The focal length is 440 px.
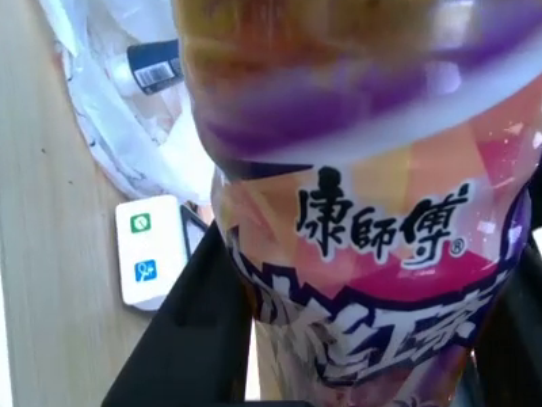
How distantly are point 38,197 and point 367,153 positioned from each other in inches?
12.15

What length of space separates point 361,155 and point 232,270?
47 millimetres

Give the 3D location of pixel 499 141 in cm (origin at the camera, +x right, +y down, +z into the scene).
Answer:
(3.2, -0.9, 5.9)

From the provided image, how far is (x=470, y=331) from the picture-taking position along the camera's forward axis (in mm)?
81

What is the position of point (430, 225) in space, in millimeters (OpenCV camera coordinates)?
(24, 3, 64)

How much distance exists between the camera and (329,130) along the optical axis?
5.9cm

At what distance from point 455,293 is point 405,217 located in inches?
0.76

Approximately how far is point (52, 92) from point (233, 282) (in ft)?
1.126

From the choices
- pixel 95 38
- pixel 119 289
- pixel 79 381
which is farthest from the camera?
pixel 95 38

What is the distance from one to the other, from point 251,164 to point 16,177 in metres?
0.284

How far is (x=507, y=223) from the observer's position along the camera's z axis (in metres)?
0.067

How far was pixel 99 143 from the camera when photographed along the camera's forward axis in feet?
1.315

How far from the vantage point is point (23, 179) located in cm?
30.9

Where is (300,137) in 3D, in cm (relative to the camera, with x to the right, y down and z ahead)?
(0.4, -0.9, 6.1)

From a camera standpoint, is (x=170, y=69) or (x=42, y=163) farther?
(x=170, y=69)

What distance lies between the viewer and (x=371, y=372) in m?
0.082

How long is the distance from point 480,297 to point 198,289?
5.5 cm

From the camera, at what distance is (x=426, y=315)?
0.073 m

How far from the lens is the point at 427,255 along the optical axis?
0.220 ft

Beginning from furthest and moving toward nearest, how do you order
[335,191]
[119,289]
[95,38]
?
[95,38]
[119,289]
[335,191]

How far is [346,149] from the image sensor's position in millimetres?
60

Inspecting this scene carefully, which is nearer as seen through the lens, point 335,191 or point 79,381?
point 335,191

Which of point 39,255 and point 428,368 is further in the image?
point 39,255
